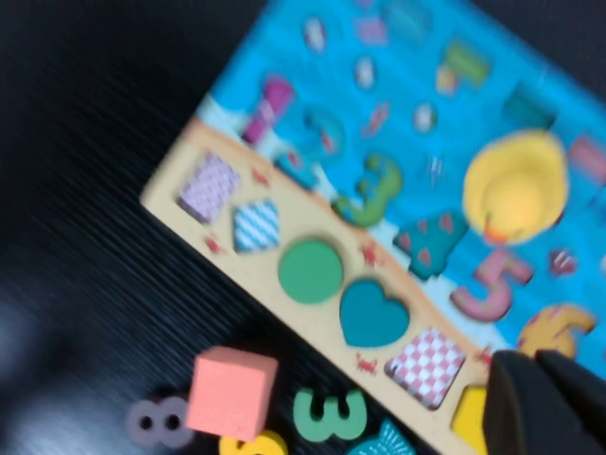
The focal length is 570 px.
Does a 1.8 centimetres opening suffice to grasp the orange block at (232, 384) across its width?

No

